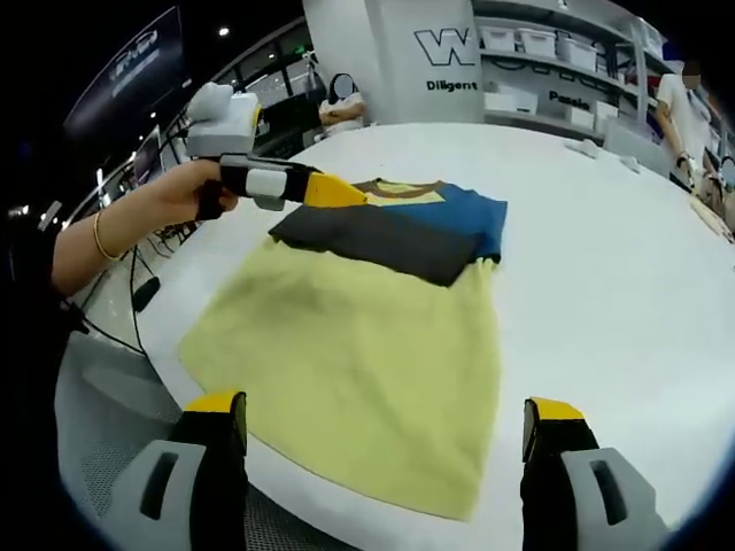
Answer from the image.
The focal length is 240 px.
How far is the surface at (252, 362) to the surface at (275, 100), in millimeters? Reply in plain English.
Going straight from the surface at (252, 362) to the surface at (275, 100) covers 4250 mm.
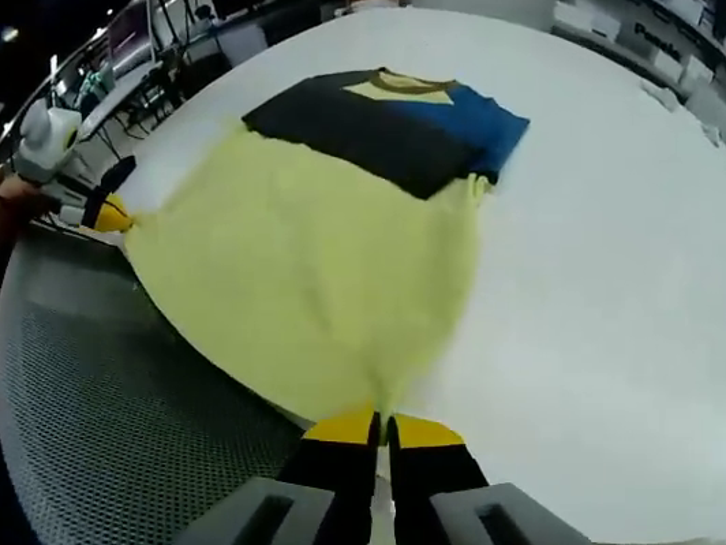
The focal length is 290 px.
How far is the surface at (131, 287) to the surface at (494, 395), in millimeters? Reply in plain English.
Going straight from the surface at (131, 287) to the surface at (494, 395) covers 358 mm.
